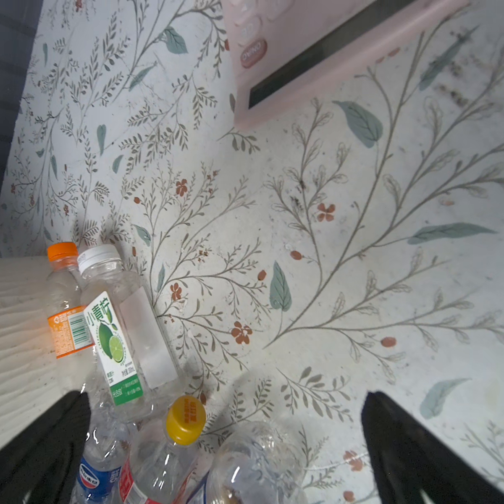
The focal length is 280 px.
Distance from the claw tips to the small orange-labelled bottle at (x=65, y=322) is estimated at 25.4 cm.
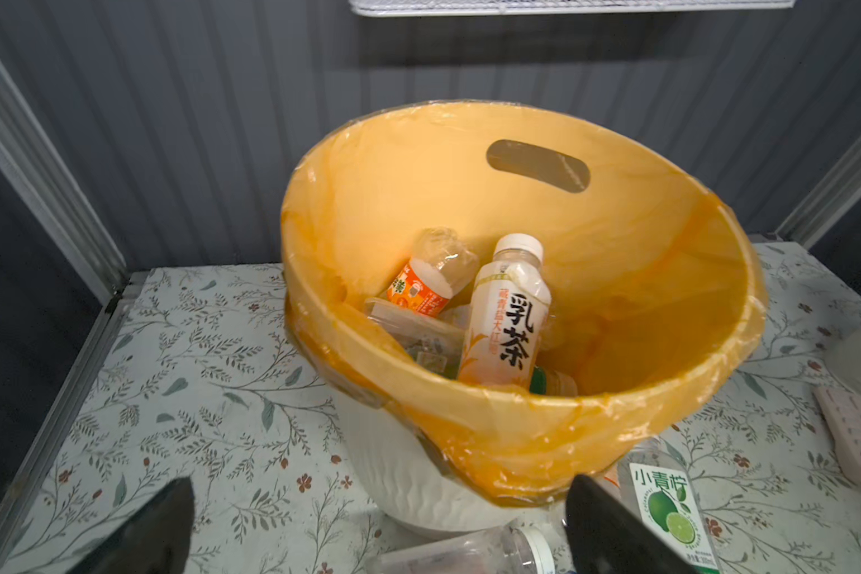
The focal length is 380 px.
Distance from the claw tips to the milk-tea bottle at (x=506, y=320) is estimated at 21.3 cm.
